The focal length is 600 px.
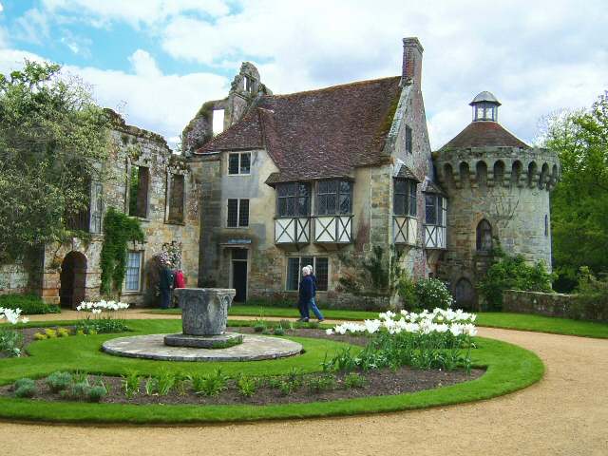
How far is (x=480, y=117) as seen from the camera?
3484 cm

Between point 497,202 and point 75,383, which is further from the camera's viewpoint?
point 497,202

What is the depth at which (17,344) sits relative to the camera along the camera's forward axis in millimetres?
12258

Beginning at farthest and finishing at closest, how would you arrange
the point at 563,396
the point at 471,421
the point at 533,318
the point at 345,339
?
the point at 533,318
the point at 345,339
the point at 563,396
the point at 471,421

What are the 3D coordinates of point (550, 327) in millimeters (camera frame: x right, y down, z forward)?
(7946, 3200, 19484)

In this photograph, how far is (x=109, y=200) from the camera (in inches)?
983

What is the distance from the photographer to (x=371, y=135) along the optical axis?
1097 inches

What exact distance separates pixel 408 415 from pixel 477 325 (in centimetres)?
1322

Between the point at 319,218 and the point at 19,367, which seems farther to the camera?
the point at 319,218

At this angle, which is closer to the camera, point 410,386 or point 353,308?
point 410,386

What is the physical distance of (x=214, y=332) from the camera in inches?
508

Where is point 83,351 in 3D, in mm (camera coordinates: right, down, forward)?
(-4325, 2427, 11836)

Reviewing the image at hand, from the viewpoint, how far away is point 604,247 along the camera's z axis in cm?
3541

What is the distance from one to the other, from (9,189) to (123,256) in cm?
749

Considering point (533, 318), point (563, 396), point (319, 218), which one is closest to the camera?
point (563, 396)

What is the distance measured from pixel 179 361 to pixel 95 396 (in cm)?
320

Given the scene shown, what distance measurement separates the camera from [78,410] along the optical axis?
24.3 feet

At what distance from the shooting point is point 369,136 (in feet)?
91.6

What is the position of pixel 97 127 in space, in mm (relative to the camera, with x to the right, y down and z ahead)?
(-7787, -3777, 22781)

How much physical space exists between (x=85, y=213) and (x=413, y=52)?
17049 millimetres

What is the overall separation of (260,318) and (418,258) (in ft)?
38.1

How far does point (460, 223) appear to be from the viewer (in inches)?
1252

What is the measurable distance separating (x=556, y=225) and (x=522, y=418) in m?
33.5
